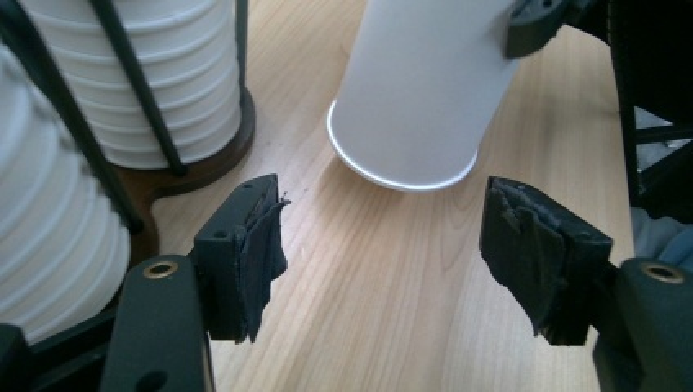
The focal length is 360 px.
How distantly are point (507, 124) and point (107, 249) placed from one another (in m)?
0.280

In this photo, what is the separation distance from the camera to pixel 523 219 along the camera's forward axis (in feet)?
0.272

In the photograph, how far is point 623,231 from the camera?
0.252 meters

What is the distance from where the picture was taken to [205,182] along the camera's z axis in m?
0.199

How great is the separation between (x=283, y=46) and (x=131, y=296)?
0.853 feet

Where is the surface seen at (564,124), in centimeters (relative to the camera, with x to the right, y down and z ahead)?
(18.7, -6.1, 30.2)

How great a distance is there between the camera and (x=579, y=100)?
32.6 centimetres

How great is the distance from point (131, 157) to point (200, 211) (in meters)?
0.043

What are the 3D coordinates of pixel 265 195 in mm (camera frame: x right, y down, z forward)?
(-21, 0, 90)

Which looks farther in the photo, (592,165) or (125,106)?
(592,165)

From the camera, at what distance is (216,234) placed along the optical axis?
0.072 meters

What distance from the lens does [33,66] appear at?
0.095 metres

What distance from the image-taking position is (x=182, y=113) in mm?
164

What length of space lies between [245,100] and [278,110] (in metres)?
0.025

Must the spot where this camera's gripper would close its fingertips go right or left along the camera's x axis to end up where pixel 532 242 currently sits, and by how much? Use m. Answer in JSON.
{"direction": "right", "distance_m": 0.032}

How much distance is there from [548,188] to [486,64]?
162 mm

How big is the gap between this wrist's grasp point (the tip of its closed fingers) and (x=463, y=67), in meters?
0.067

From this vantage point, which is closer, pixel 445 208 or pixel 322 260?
pixel 322 260

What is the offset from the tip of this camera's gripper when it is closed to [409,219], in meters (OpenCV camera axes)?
(0.029, 0.013, 0.109)

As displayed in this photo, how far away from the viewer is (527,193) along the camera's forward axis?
0.088 m

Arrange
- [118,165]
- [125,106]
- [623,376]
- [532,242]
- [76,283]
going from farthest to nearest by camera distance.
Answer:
[118,165] > [125,106] > [76,283] > [532,242] > [623,376]

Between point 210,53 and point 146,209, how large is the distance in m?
0.087

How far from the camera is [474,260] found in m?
0.214

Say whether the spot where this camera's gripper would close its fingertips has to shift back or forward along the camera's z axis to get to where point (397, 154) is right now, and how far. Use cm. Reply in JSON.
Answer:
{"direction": "forward", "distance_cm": 5.7}

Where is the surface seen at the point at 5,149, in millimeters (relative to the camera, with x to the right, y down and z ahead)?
(-86, -12, 89)

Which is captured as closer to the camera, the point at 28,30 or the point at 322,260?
the point at 28,30

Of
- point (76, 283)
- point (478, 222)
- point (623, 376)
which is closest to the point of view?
point (623, 376)
